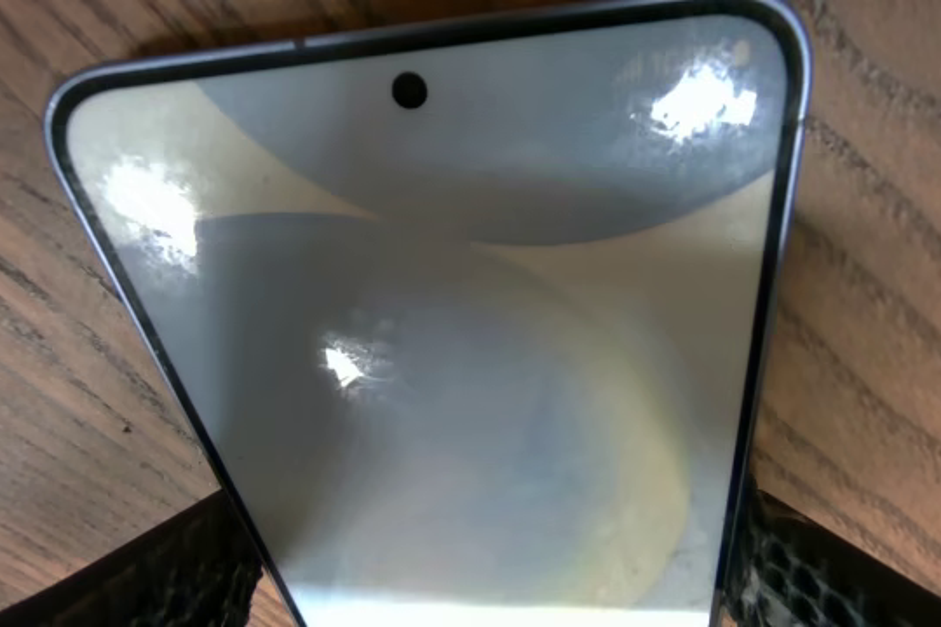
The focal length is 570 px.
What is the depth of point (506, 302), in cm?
6.8
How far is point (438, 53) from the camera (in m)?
0.06
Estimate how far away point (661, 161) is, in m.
0.06
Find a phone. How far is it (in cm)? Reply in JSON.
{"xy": [434, 220], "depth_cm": 6.4}
